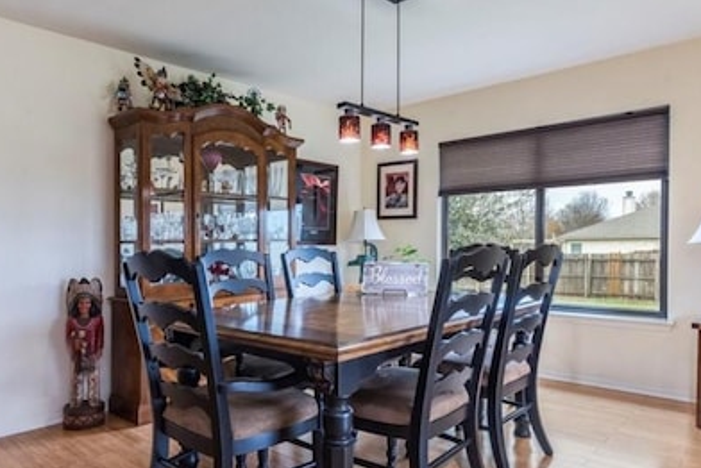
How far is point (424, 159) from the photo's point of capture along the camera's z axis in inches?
193

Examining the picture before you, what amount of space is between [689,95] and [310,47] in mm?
2487

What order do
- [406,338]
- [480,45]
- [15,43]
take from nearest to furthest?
[406,338] < [15,43] < [480,45]

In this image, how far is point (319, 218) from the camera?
491 cm

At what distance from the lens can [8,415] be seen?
9.39 ft

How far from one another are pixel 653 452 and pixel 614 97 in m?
2.40

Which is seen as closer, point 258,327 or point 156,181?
point 258,327

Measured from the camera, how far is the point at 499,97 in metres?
4.43

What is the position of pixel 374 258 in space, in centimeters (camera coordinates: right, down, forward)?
(22, 23, 504)

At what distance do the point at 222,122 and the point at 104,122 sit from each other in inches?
29.2

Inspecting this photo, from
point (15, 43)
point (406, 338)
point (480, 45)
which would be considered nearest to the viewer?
point (406, 338)

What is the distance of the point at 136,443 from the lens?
8.99 feet

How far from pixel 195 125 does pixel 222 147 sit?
0.93 ft

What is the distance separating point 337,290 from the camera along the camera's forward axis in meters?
2.99

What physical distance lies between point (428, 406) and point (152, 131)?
92.2 inches

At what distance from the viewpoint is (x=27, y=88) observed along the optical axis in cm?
297

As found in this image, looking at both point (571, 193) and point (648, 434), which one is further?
point (571, 193)

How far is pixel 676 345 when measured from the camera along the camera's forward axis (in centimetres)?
365

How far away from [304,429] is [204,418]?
0.35m

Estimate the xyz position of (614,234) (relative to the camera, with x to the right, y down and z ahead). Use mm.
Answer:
(1907, 12, 3980)

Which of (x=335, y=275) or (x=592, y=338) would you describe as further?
(x=592, y=338)

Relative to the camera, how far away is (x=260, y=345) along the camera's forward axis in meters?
1.74

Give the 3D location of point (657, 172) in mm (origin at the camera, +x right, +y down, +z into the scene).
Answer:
(2065, -412, 3734)
